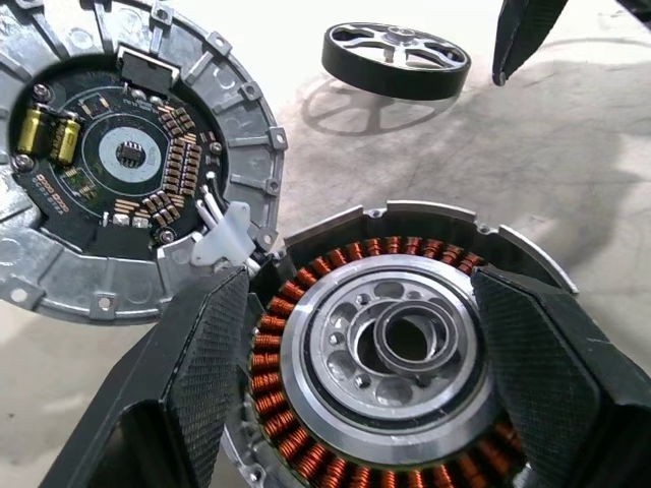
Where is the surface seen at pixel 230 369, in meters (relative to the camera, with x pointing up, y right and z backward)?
(-0.030, -0.022, -0.096)

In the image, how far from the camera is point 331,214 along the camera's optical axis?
178mm

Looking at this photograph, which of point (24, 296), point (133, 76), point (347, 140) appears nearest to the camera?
point (24, 296)

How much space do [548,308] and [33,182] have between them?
120mm

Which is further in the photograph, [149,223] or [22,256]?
[149,223]

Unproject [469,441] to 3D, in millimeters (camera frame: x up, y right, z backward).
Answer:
(-43, 32, -85)

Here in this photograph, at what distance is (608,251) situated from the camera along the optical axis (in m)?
0.140

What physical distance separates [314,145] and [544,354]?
0.169 m

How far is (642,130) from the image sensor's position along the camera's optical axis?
0.182 meters

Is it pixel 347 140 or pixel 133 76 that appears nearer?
pixel 133 76

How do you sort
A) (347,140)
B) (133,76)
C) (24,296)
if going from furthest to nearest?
(347,140), (133,76), (24,296)

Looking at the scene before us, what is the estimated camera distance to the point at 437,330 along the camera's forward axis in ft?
0.342

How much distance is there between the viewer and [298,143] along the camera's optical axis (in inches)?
8.71

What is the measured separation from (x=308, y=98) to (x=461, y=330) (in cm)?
19.7

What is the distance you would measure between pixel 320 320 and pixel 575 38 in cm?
26.3

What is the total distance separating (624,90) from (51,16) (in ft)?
0.820

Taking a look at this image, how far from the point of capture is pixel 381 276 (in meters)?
0.118

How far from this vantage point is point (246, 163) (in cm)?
12.7

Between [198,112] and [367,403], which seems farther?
[198,112]

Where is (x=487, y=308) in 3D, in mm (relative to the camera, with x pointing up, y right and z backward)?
(-16, 41, -98)

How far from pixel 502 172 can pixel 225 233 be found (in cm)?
12.8

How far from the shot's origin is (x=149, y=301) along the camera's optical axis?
0.348ft

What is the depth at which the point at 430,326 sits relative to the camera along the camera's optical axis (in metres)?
0.105
